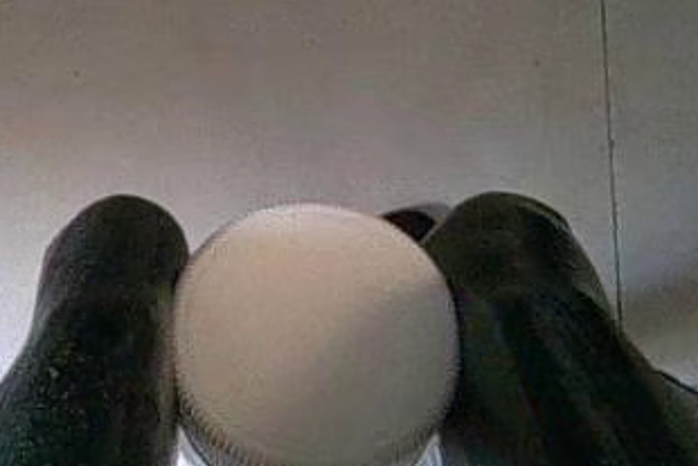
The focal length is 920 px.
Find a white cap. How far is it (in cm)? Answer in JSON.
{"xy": [316, 341], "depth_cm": 8.2}
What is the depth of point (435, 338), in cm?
8.3
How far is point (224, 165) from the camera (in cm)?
65.5
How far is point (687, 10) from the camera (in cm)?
61.9
